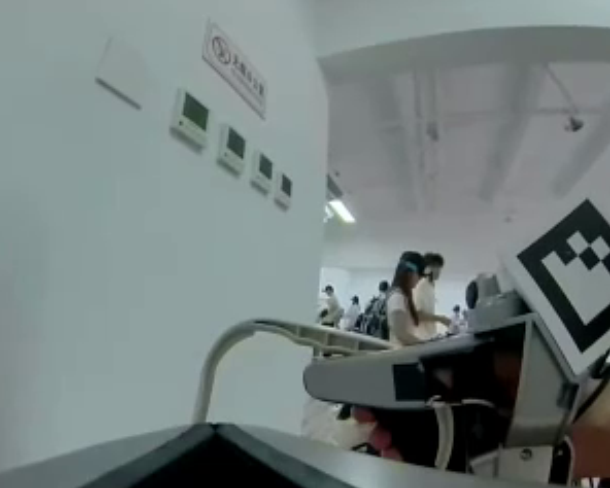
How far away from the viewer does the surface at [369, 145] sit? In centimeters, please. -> 403.4
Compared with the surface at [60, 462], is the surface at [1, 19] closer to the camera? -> no
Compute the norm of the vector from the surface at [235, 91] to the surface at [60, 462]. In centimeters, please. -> 74.9
